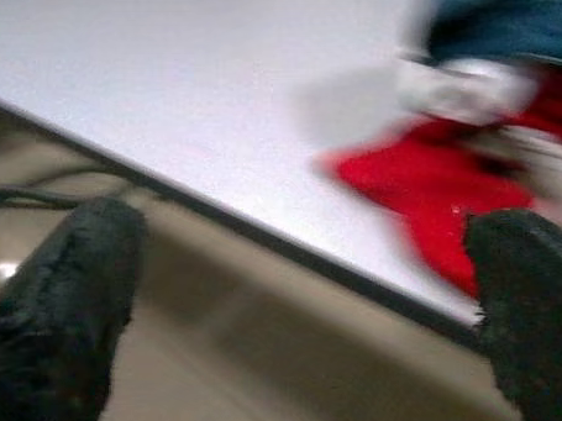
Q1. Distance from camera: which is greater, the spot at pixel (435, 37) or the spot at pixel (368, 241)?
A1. Comparing the spot at pixel (368, 241) and the spot at pixel (435, 37), the more distant object is the spot at pixel (435, 37).

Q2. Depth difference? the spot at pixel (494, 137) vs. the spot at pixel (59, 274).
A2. How much farther the spot at pixel (494, 137) is than the spot at pixel (59, 274) from the camera: 8.0 inches.

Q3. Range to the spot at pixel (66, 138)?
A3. The distance from the camera to the spot at pixel (66, 138) is 13.9 inches.

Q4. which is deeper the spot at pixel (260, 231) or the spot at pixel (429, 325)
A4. Of the spot at pixel (260, 231) and the spot at pixel (429, 325), the one farther from the camera is the spot at pixel (260, 231).

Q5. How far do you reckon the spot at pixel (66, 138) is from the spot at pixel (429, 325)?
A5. Straight-line distance, the spot at pixel (66, 138) to the spot at pixel (429, 325): 10.9 inches.

